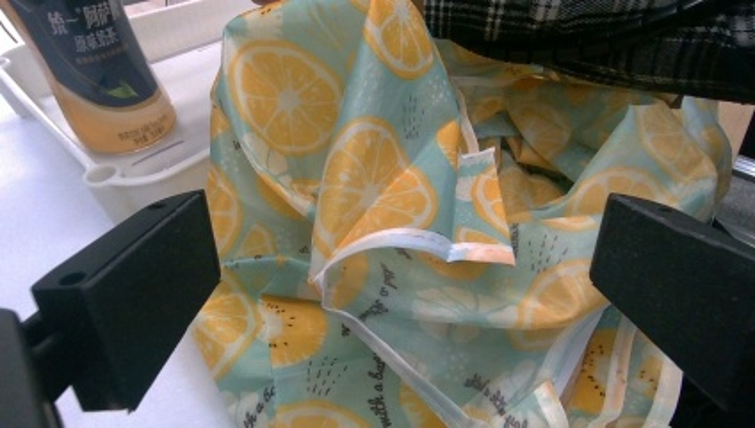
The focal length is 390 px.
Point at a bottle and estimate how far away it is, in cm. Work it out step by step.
Position in the image: (97, 81)
Opposite edges: (50, 89), (135, 37)
Size in the image = √((135 - 50)² + (89 - 37)²) = 100 px
True size ≈ 5.5 cm
Distance = focal length · true size / size in the image = 390 · 5.5 / 100 = 21.4 cm
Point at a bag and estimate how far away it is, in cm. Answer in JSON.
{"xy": [357, 179], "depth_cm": 13.0}
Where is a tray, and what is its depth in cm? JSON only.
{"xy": [143, 164], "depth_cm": 24.4}
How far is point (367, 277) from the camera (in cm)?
12.7
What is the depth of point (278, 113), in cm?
15.2
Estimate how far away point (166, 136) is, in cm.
26.4
